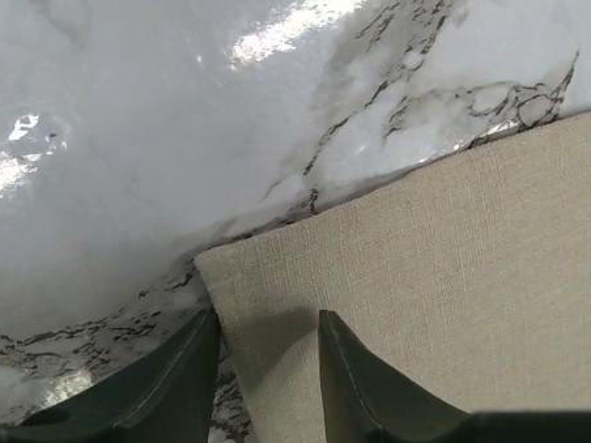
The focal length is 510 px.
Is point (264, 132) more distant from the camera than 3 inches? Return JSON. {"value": true}
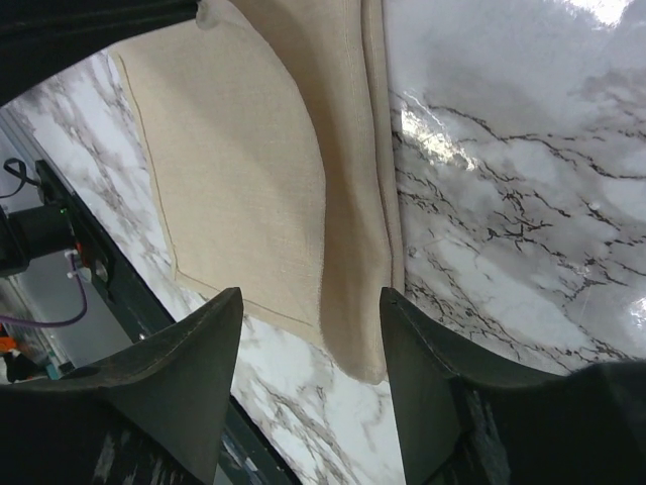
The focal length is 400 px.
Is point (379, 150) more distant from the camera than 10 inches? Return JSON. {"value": false}
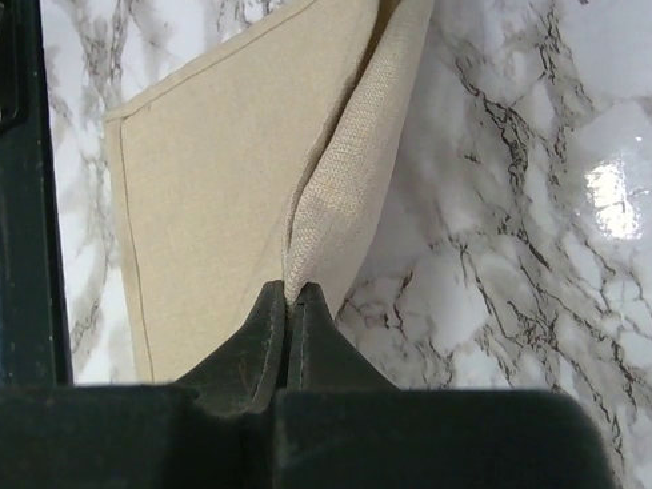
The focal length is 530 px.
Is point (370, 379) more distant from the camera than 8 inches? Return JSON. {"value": false}
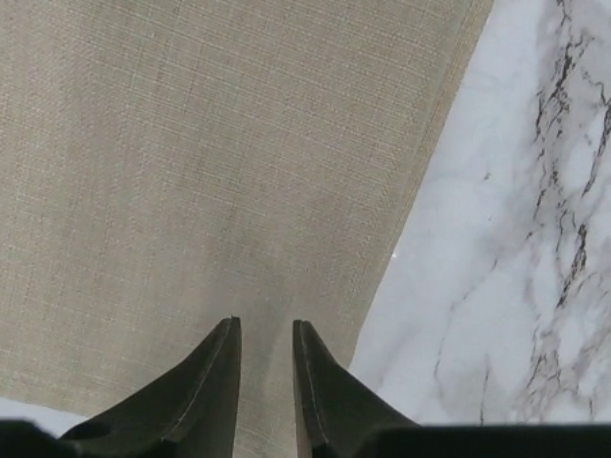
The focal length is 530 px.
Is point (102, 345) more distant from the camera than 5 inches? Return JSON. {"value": true}
